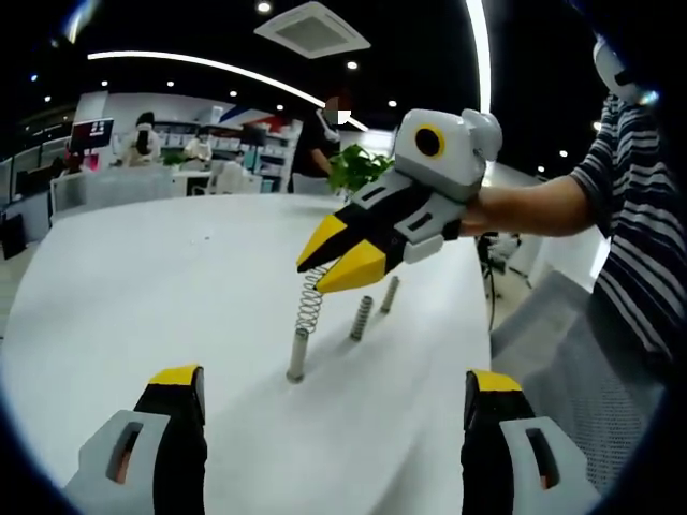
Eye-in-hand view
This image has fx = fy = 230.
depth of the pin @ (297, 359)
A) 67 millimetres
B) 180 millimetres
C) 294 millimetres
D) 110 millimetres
B) 180 millimetres
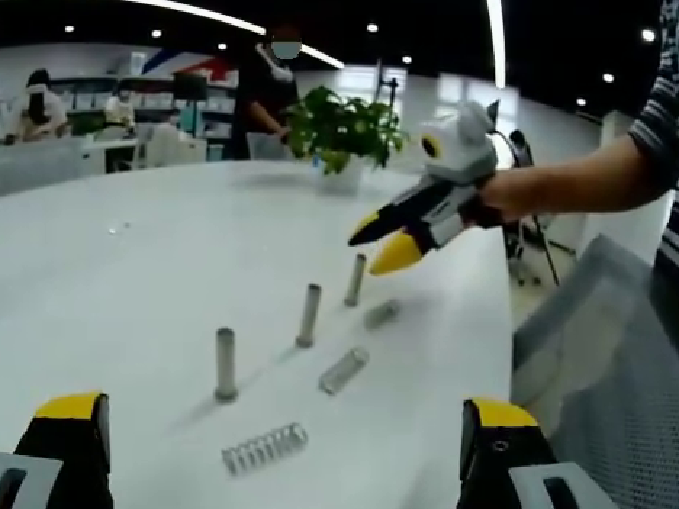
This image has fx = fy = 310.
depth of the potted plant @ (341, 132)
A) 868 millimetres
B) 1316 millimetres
A) 868 millimetres
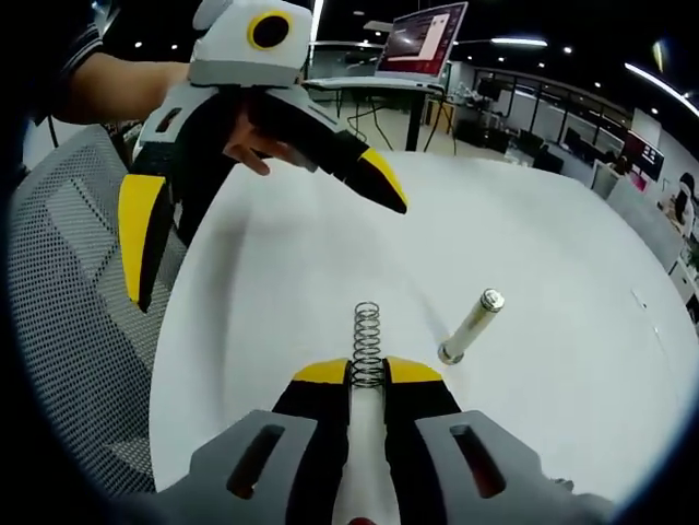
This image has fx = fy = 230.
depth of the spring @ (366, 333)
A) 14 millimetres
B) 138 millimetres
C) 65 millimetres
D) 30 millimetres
B) 138 millimetres
